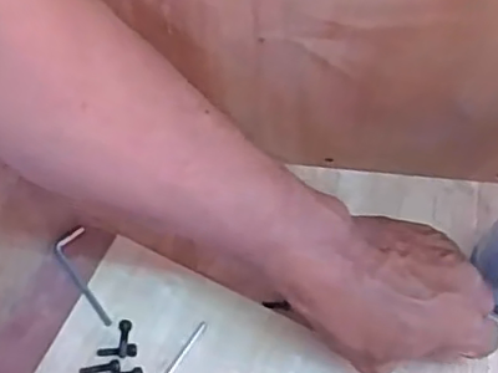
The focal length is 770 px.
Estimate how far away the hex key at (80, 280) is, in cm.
50.1
